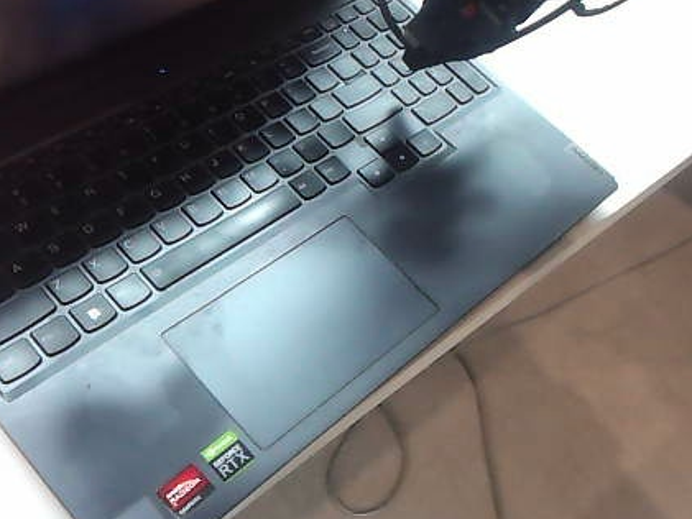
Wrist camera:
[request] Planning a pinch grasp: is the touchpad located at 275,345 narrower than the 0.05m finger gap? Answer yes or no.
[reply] No
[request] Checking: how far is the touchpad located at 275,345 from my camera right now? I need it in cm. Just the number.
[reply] 36.3
